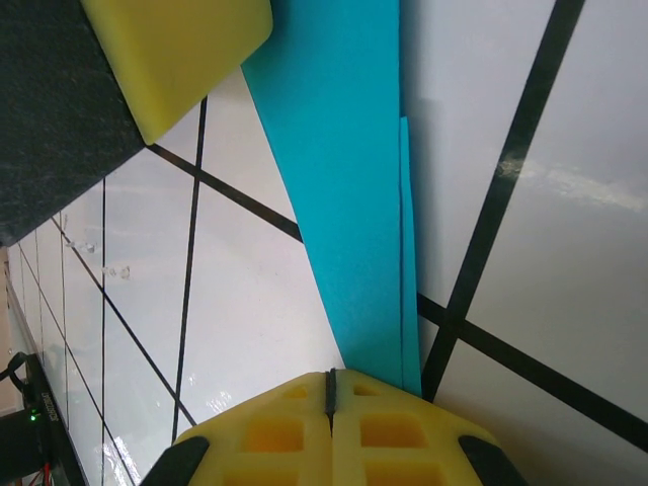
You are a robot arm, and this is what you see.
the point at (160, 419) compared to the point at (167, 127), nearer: point at (167, 127)
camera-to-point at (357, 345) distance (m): 0.089
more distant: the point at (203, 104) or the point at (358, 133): point at (203, 104)
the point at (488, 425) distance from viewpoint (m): 0.071
